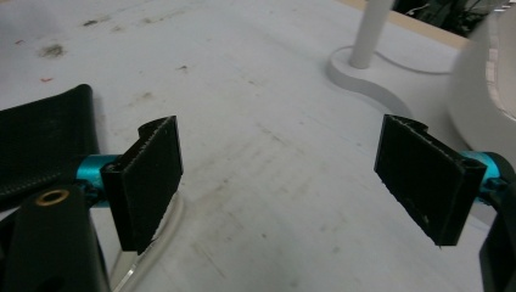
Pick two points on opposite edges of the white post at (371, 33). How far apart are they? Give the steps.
Physical span ≈ 1.9 cm
Edges: (359, 28), (379, 36)
Span in pixels = √((379 − 359)² + (36 − 28)²) = 22 px
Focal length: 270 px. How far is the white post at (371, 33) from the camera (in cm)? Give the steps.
Distance = focal length × physical span / span in pixels = 270 × 1.9 / 22 = 23.3 cm
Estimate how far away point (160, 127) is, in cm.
9.5
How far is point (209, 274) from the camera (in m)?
0.15
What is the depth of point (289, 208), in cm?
17.6
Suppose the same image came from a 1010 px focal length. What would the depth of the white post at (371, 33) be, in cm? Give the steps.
Distance = focal length × physical span / span in pixels = 1010 × 1.9 / 22 = 87.2 cm
